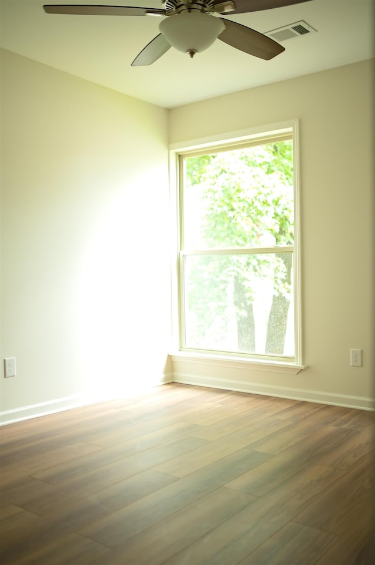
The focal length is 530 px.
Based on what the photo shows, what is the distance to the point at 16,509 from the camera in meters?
2.24

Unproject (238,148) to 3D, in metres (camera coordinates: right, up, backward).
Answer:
(0.44, 1.14, -4.50)

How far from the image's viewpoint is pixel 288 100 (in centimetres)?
409

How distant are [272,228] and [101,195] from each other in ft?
4.58

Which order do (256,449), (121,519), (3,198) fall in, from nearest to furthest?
1. (121,519)
2. (256,449)
3. (3,198)

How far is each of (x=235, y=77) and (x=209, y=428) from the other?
101 inches

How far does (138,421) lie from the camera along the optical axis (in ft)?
11.6

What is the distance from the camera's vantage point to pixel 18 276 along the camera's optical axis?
3.56 meters

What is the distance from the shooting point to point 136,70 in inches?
149

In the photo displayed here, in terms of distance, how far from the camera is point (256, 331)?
14.4 feet

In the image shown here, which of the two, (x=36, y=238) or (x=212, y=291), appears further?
(x=212, y=291)

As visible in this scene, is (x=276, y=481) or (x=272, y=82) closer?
(x=276, y=481)

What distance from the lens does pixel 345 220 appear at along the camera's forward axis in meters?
3.83

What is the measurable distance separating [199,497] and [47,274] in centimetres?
204

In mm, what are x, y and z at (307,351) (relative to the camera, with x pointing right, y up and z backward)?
(916, -524, -4035)

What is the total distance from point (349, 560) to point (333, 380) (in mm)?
2189

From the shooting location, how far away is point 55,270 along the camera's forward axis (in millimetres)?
3818

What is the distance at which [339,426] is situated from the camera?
11.0 feet

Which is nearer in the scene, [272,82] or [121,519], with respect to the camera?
[121,519]

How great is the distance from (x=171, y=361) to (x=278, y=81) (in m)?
2.55

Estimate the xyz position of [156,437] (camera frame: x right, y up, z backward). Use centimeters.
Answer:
(-19, -93, -318)

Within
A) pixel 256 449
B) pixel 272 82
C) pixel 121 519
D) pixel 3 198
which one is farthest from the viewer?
pixel 272 82

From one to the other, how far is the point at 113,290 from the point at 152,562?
2.68 metres
